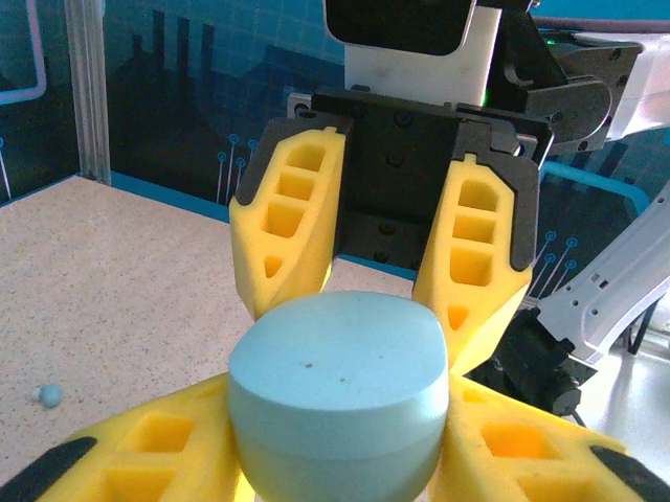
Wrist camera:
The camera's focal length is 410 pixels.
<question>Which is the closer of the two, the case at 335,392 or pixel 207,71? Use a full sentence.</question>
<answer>In this photo, of the case at 335,392 and pixel 207,71, the one closer to the camera is the case at 335,392.</answer>
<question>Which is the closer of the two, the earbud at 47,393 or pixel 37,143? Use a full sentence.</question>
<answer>In this photo, of the earbud at 47,393 and pixel 37,143, the one closer to the camera is the earbud at 47,393.</answer>
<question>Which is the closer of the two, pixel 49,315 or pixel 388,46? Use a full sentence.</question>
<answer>In this photo, of pixel 49,315 and pixel 388,46, the one closer to the camera is pixel 388,46.</answer>
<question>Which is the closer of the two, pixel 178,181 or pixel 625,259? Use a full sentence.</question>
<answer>In this photo, of pixel 178,181 and pixel 625,259, the one closer to the camera is pixel 625,259.</answer>
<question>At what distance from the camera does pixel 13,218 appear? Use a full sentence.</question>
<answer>Along the camera's viewing axis, pixel 13,218 is 23.6 inches out.</answer>
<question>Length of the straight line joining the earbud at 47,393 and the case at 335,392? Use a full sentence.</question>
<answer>Measured in 3D, the distance from the earbud at 47,393 to the case at 335,392 is 16.8 inches.</answer>
